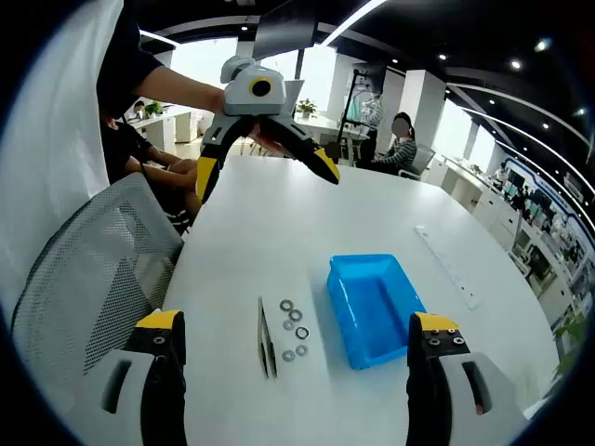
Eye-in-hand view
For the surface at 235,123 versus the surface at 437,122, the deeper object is the surface at 437,122.
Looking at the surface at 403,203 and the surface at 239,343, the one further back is the surface at 403,203.
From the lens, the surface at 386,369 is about 7.6 inches away.
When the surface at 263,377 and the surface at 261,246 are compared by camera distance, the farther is the surface at 261,246.
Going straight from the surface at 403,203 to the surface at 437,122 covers 173.2 inches.
